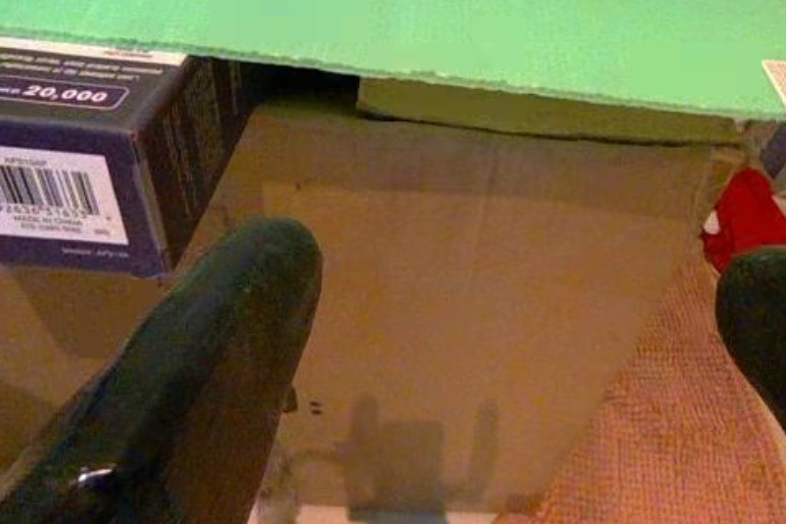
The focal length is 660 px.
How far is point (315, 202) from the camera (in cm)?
27.8
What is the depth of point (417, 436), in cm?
49.3
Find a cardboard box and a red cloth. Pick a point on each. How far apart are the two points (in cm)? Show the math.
Cardboard box: at (87, 151), depth ≈ 16.3 cm
Red cloth: at (752, 219), depth ≈ 87.6 cm
Gap in the image plane ≈ 46.9 cm
Depth gap = 87.6 − 16.3 = 71.3 cm
Straight-line distance = √(gap in the image plane² + depth gap²) = √(46.9² + 71.3²) = 85.3 cm
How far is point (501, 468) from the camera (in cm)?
54.9
